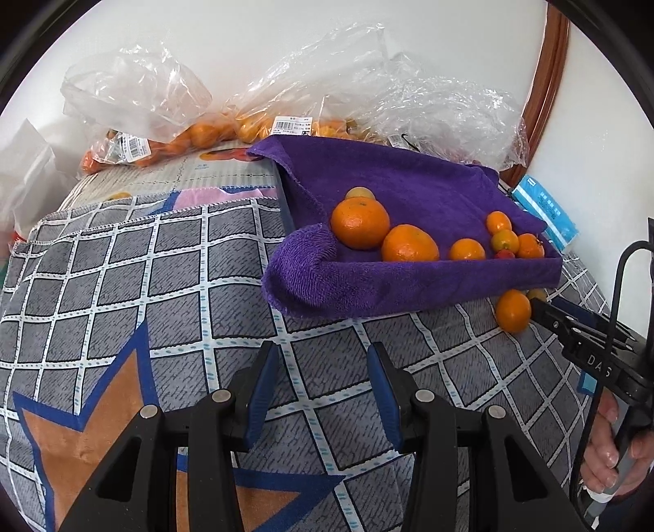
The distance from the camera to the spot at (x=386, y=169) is 28.6 centimetres.
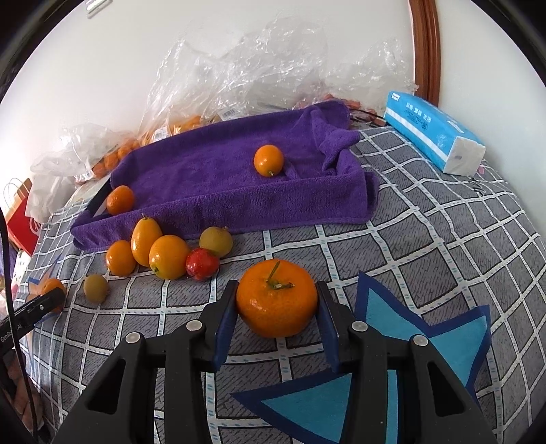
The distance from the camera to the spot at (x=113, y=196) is 19.9 centimetres.
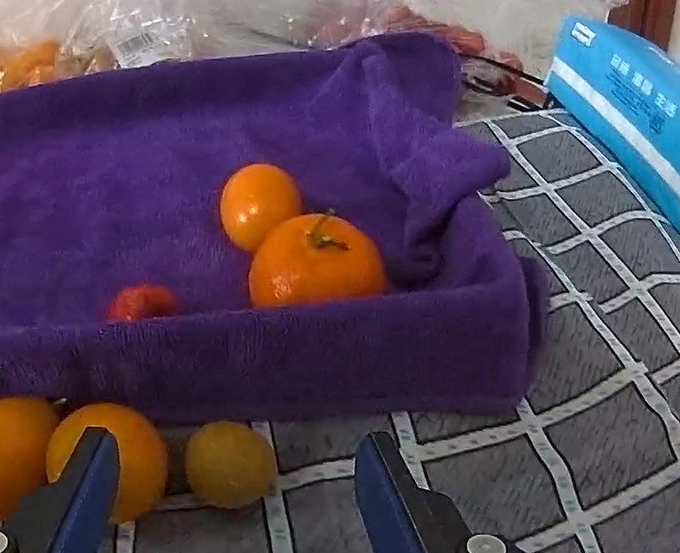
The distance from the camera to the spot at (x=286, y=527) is 13.1 centimetres.
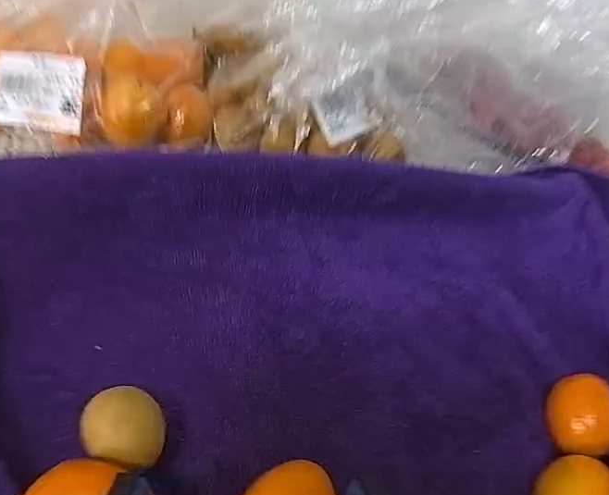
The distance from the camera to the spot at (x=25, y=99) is 25.2 centimetres.
